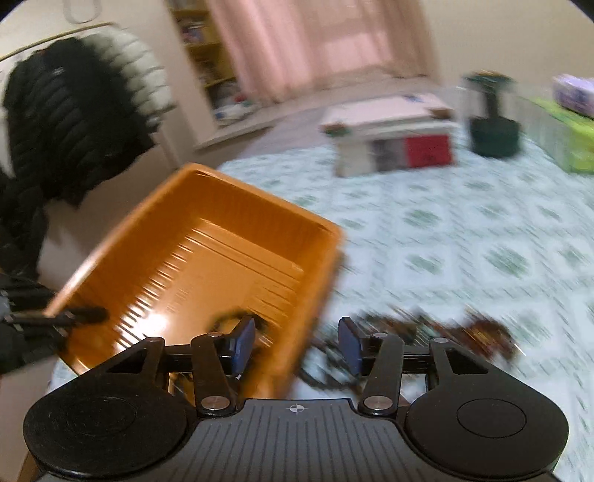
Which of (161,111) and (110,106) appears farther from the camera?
(161,111)

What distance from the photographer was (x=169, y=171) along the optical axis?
58.82 inches

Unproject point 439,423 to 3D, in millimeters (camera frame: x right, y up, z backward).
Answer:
(30, -36, -45)

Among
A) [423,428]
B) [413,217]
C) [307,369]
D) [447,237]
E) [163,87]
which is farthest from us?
[163,87]

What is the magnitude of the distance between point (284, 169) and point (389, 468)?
63.2 centimetres

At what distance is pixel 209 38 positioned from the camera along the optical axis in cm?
167.2

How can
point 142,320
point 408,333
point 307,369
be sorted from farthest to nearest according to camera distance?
point 142,320 > point 307,369 > point 408,333

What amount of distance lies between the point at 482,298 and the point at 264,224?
0.252 m

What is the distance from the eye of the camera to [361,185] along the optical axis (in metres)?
0.458

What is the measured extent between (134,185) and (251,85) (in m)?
1.240

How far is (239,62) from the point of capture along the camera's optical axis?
70.30 inches

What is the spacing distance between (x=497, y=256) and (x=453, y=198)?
12.7 cm

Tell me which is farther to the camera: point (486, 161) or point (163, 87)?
point (163, 87)

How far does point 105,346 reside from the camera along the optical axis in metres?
0.221

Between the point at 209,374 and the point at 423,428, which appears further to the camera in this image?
the point at 209,374

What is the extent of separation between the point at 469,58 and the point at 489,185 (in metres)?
1.027

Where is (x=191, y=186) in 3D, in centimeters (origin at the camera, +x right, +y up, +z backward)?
(-12.9, 8.4, -31.5)

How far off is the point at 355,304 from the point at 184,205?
0.763ft

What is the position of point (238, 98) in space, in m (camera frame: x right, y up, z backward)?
(-0.452, 1.230, -1.880)

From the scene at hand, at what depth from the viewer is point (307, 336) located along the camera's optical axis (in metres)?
0.258

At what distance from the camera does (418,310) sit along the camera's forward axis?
23.9 centimetres

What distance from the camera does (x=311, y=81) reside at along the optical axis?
5.777 feet

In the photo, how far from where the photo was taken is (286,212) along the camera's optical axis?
0.307m
